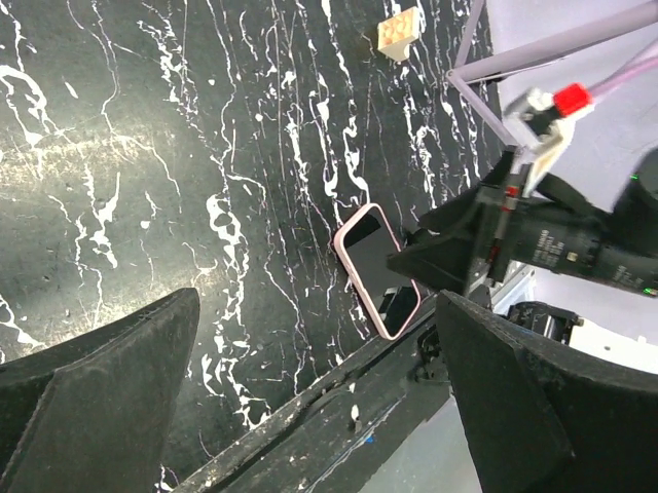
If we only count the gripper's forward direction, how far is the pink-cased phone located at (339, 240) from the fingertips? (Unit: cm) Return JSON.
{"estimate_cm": 18.5}
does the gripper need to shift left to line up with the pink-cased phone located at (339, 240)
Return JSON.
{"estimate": false}
